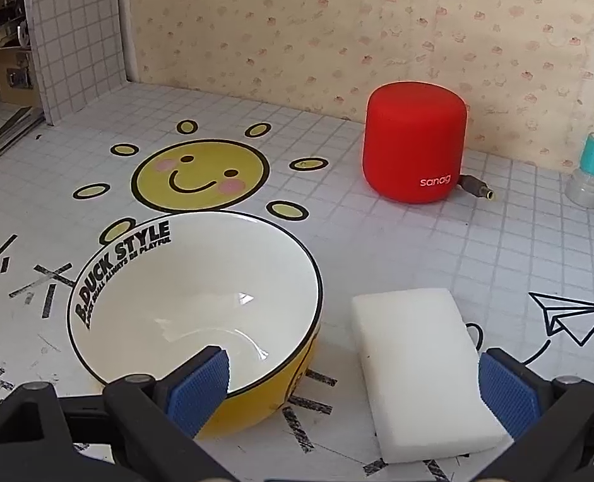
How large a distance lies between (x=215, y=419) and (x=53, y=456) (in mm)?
116

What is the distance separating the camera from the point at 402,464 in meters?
0.202

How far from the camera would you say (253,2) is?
0.450 m

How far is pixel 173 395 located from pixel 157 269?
161 millimetres

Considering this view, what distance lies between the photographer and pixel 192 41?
512 millimetres

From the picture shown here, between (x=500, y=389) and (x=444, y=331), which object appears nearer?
(x=500, y=389)

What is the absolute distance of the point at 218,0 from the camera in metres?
0.464

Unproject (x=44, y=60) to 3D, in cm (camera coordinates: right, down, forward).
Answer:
(-28.9, -19.9, 44.8)

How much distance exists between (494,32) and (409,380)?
1.027 feet

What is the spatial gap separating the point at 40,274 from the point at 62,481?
0.949ft

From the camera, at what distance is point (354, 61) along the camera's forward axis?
44.5 centimetres

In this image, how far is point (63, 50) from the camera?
0.466m

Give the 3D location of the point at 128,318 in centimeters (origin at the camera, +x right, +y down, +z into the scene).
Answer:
(-8.7, 3.9, 23.0)

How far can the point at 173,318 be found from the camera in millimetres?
248

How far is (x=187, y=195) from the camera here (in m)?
0.376

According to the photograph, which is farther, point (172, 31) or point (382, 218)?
point (172, 31)

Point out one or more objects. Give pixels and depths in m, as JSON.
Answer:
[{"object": "white sponge", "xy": [428, 373], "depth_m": 0.219}, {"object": "yellow bowl", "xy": [195, 317], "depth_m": 0.250}]

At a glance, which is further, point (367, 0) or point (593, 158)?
point (367, 0)
